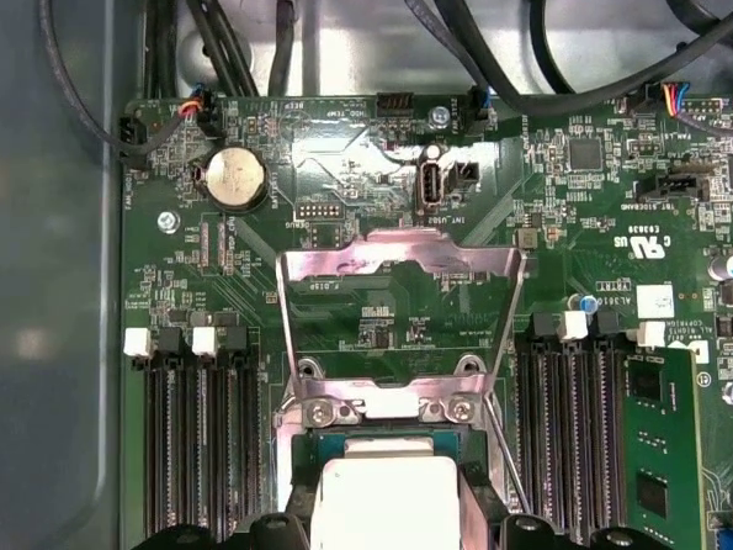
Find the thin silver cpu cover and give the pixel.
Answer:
(403, 242)

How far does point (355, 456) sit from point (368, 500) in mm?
13

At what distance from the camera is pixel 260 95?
0.17m

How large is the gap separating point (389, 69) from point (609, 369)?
134mm

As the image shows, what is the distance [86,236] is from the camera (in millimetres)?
150

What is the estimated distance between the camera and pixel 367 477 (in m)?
0.15

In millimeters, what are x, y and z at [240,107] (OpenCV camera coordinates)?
(-44, -59, 171)

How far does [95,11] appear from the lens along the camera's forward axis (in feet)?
0.51

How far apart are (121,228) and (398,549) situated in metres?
0.14

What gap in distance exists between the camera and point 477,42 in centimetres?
13.3

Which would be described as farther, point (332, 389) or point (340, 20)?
point (340, 20)

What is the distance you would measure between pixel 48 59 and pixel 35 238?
5.0 centimetres

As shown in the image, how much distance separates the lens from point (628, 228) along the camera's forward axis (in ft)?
0.57

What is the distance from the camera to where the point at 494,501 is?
12.6cm

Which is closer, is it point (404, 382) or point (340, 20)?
point (404, 382)

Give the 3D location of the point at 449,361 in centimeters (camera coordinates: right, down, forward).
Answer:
(2.8, 3.0, 16.6)

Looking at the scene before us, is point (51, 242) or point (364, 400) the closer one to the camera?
point (51, 242)

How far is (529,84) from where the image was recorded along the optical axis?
18.8 cm
